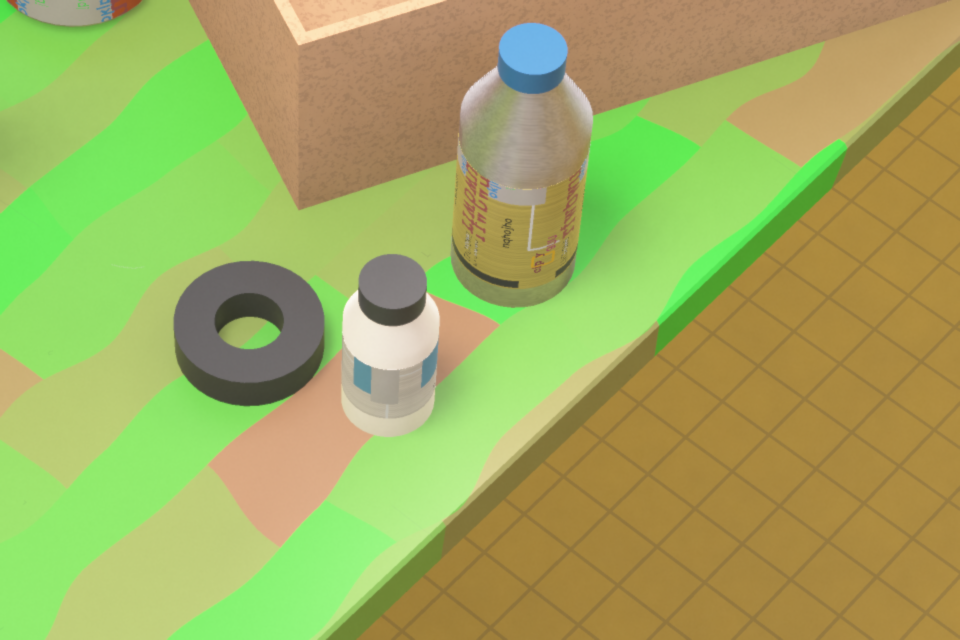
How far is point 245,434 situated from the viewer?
133.1cm

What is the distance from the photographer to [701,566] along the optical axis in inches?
88.48

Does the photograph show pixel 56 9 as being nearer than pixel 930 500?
Yes

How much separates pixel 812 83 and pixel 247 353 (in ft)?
1.099

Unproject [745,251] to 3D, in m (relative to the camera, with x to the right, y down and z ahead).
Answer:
(0.129, -0.033, 1.419)

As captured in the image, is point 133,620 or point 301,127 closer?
point 133,620

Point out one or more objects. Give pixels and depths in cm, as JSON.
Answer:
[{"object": "bottle", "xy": [521, 173], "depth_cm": 129.9}]

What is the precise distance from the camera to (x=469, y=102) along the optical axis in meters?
1.308

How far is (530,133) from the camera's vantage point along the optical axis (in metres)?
1.289

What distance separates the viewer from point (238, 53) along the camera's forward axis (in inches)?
55.94

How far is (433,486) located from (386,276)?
0.348 feet

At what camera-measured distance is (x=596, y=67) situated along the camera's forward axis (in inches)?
56.00

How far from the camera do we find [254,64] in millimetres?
1398

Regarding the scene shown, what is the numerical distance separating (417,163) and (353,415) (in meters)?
0.151

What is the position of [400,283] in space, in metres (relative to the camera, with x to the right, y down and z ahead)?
(-0.035, -0.016, 1.273)

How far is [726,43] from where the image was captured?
145.4 centimetres

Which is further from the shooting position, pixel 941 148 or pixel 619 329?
pixel 941 148

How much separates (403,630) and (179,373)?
2.891 feet
